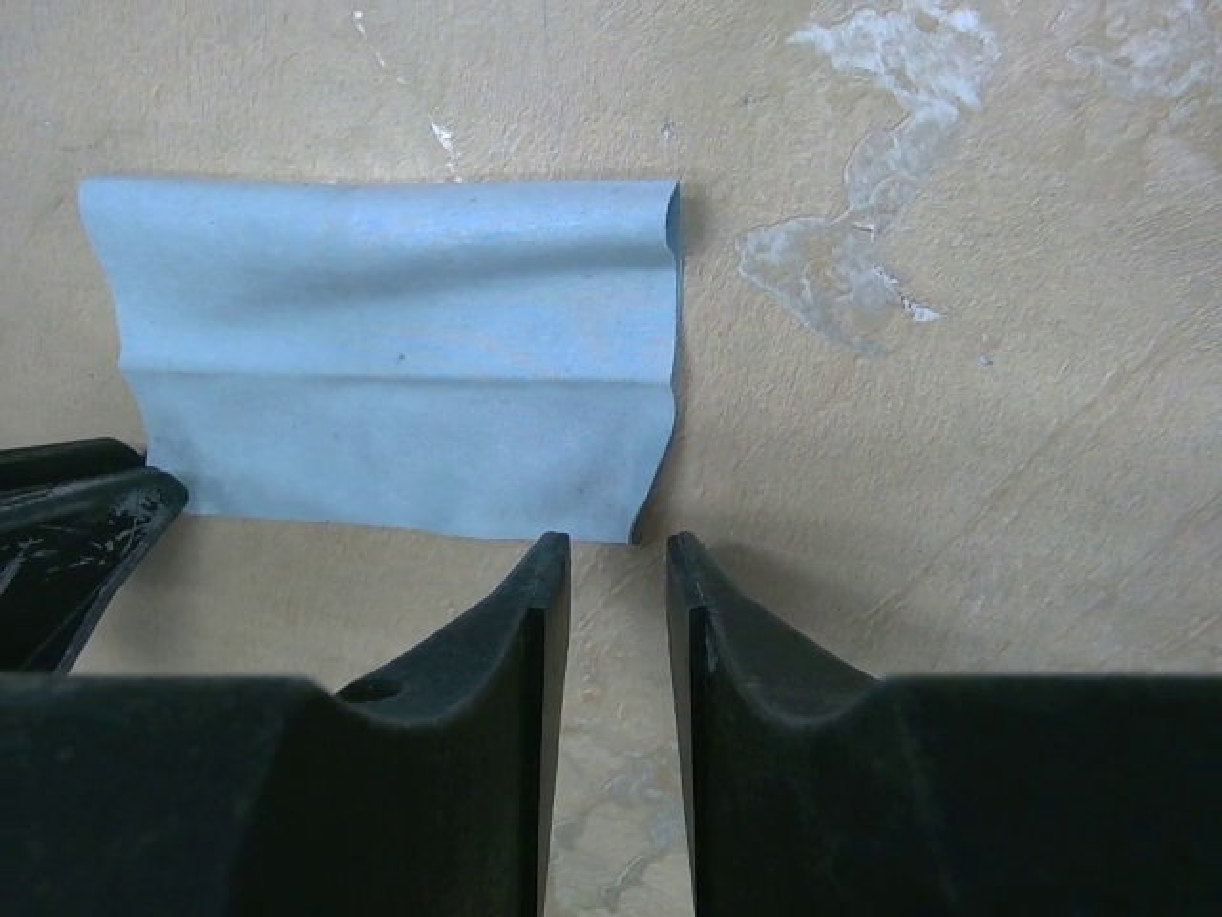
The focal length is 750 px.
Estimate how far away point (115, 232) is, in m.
0.171
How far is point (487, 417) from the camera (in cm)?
16.3
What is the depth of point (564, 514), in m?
0.165
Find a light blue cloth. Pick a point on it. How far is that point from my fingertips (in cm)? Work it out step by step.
Where the fingertips would meet: at (617, 548), depth ≈ 15.0 cm
Light blue cloth: at (440, 358), depth ≈ 16.2 cm
Forward = object depth − fingertip depth = 16.2 − 15.0 = 1.2 cm
Right of the fingertips ≈ -3.8 cm
Down from the fingertips ≈ -4.0 cm
Distance = √(forward² + right² + down²) = √(1.2² + (-3.8)² + (-4.0)²) = 5.6 cm
